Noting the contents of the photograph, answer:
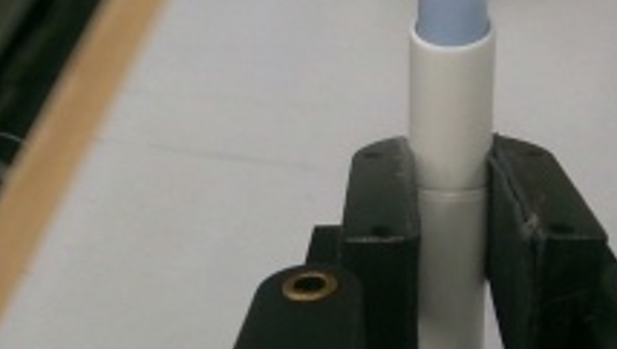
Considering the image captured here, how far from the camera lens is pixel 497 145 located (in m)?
0.106

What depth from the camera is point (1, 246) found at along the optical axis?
39.4 centimetres

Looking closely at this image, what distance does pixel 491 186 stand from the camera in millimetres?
105

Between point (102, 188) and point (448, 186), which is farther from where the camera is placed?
point (102, 188)

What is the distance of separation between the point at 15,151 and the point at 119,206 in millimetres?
1436

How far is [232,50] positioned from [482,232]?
0.820 feet

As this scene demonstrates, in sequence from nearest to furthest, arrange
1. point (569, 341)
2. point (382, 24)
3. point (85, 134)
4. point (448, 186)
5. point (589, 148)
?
point (569, 341) → point (448, 186) → point (589, 148) → point (382, 24) → point (85, 134)

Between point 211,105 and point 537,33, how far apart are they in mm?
162

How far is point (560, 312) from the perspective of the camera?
0.259 feet

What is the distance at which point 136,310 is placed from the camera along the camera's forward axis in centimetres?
28.3

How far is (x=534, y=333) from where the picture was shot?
0.263 feet

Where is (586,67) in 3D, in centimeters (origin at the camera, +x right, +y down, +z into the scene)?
(10.0, -3.9, 21.6)

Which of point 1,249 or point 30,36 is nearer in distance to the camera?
point 1,249

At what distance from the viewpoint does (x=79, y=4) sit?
1921 millimetres

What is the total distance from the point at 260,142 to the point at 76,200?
0.116m

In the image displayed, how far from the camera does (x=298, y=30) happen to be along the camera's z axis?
1.030 feet

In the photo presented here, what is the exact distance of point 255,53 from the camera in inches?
12.73

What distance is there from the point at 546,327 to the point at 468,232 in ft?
0.090

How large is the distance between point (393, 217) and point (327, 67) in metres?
0.211

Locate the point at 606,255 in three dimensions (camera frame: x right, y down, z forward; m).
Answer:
(0.039, 0.010, 0.077)

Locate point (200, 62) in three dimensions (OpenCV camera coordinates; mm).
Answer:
(-54, -57, 345)

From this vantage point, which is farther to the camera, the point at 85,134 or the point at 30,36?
the point at 30,36

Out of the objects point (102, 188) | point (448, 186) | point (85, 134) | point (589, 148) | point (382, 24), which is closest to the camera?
point (448, 186)
